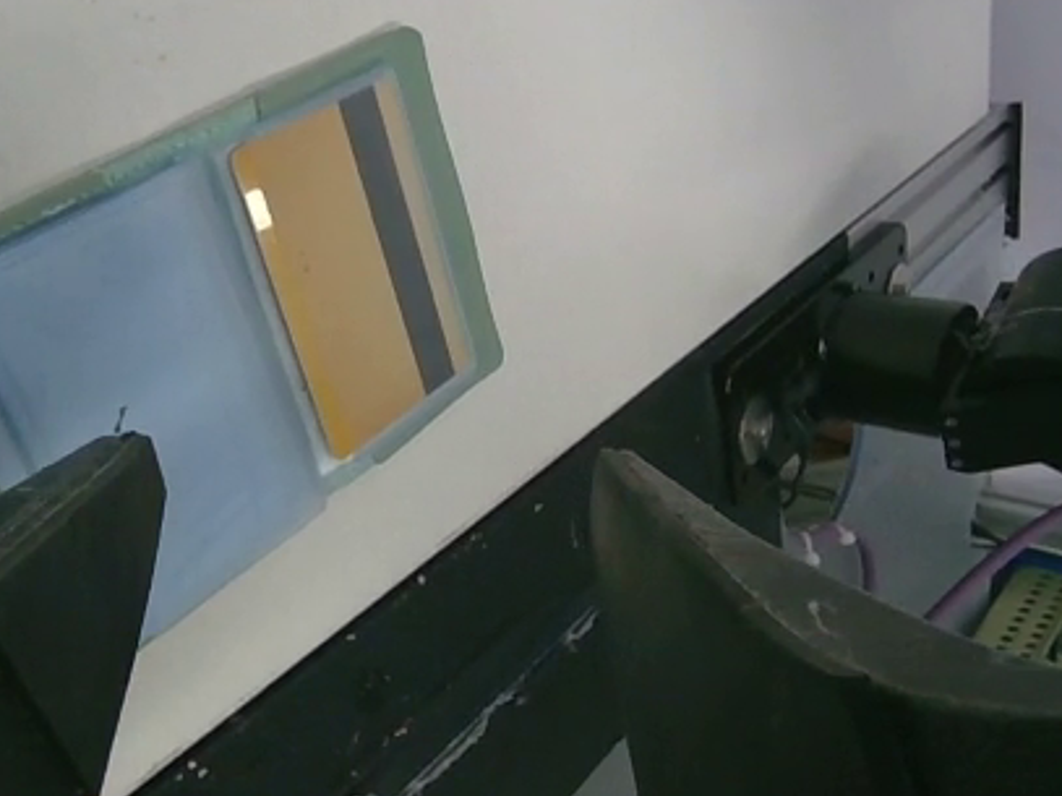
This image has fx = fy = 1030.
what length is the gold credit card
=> About 8.6 cm
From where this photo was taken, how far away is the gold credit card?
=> About 25.6 cm
